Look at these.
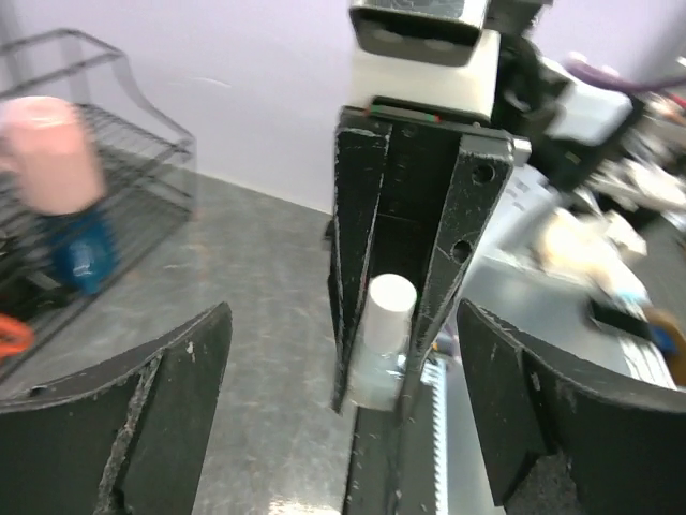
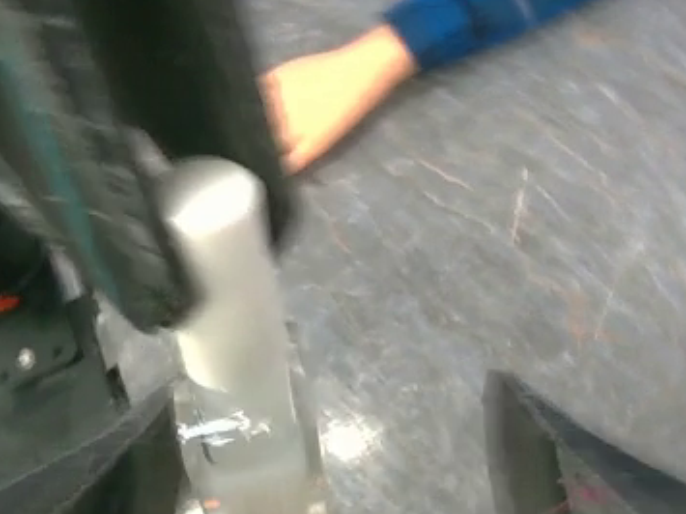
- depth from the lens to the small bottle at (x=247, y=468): 11.5 centimetres
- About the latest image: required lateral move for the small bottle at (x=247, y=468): left
